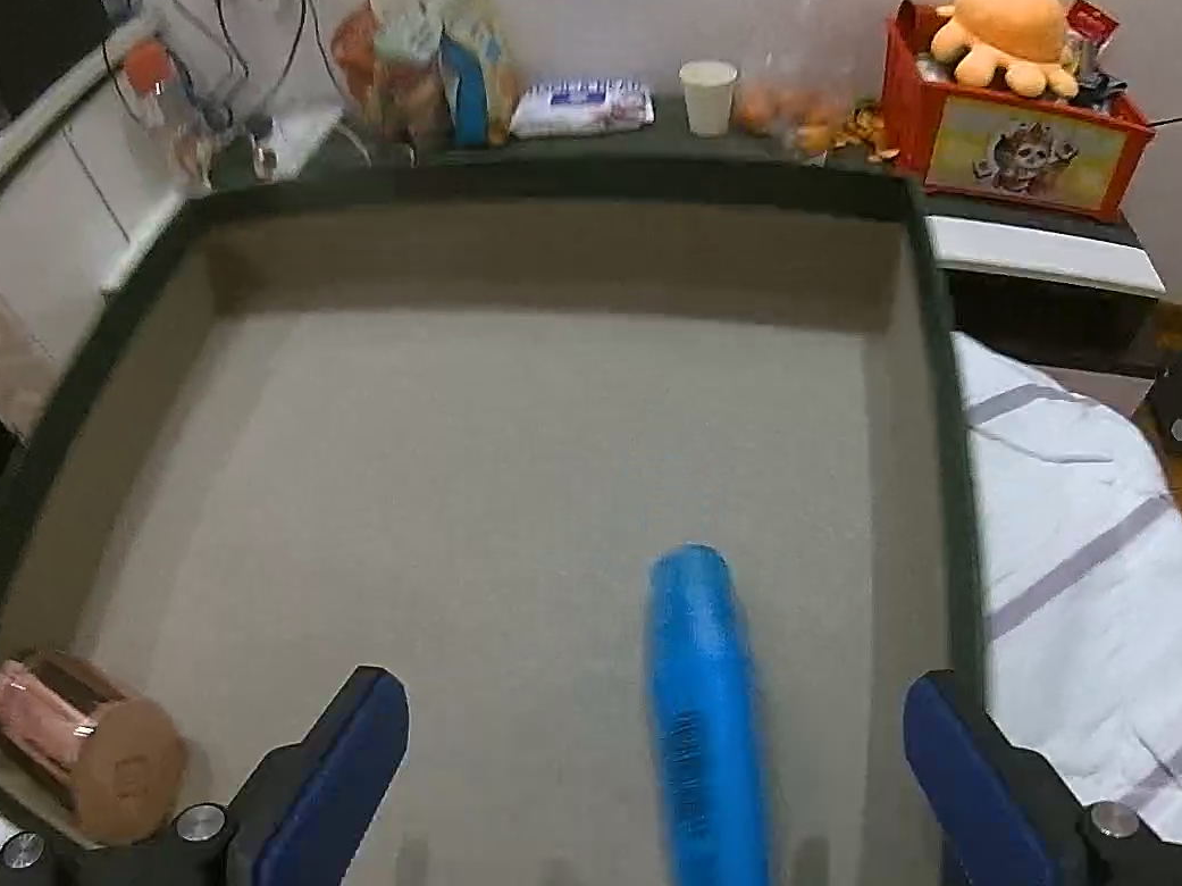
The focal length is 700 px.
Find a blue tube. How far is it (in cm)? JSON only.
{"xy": [711, 760], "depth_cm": 14.5}
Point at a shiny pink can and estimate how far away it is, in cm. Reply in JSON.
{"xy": [86, 754], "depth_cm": 12.6}
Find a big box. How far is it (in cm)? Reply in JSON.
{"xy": [938, 442], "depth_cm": 15.7}
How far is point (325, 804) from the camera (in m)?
0.077
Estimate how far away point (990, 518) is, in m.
0.192
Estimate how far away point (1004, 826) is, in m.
0.073
